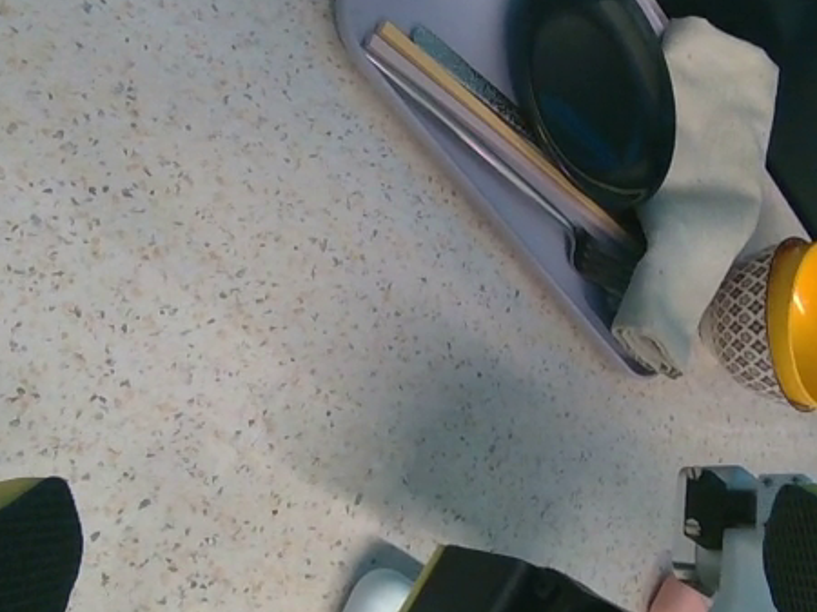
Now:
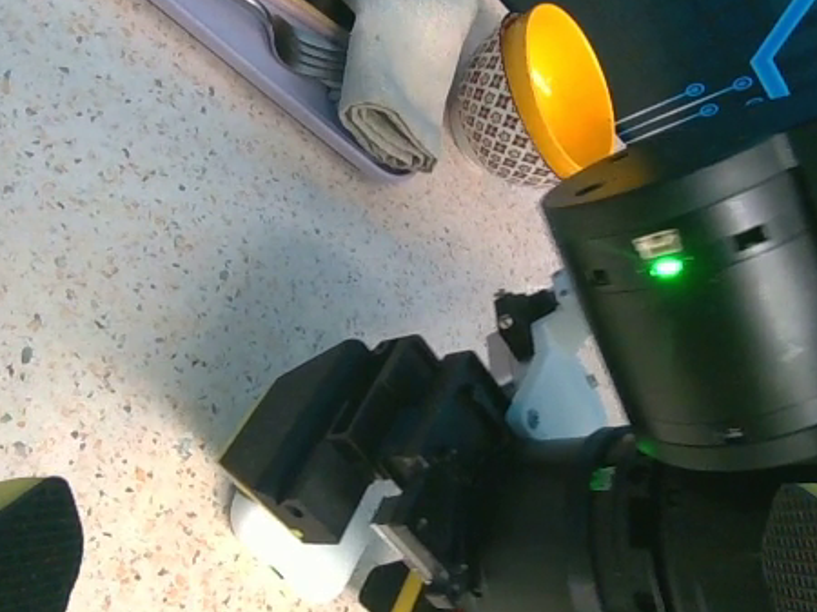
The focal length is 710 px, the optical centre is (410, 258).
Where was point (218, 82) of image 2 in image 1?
[523, 285]
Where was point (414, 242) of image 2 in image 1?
[641, 428]
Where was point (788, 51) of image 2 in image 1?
out of view
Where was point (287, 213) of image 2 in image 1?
[548, 398]
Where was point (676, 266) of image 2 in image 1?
out of view
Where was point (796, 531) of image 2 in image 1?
on the gripper
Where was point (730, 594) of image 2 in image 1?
out of view
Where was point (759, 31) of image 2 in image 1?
out of view
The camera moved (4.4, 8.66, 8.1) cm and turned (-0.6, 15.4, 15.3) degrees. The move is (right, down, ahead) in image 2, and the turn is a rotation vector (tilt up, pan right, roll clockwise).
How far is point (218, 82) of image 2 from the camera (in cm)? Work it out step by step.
Same point in image 1: (523, 285)
Lens distortion: small
With the camera's turn undone = (523, 285) rotated by (0.6, -15.4, -15.3) degrees = (335, 272)
Parallax in y = 272 - 82 = 190 px
Pixels from centre = 272 - 258 = 14 px
Depth = (focal length · move down - pixels from centre · move ahead) / parallax = (710 · 8.66 - 14 · 8.1) / 190 = (6148.6 - 113.4) / 190 = 6035.2 / 190 = 31.8 cm
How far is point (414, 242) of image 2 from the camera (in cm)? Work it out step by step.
Same point in image 1: (641, 428)
Lens distortion: small
With the camera's turn undone = (641, 428) rotated by (0.6, -15.4, -15.3) degrees = (477, 372)
Parallax in y = 372 - 242 = 130 px
Pixels from centre = 372 - 258 = 114 px
Depth = (focal length · move down - pixels from centre · move ahead) / parallax = (710 · 8.66 - 114 · 8.1) / 130 = (6148.6 - 923.4) / 130 = 5225.2 / 130 = 40.2 cm
